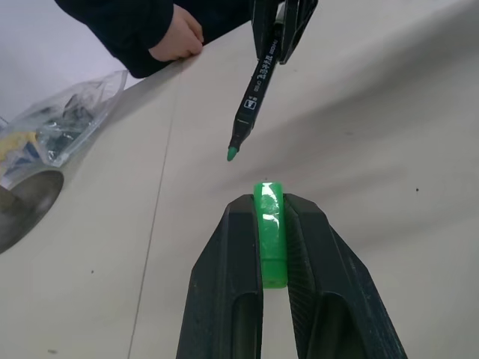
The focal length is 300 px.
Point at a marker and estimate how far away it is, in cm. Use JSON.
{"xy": [250, 106], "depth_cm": 17.9}
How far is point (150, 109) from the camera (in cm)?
51.9
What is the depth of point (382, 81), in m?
0.271
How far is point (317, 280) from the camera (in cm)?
6.2
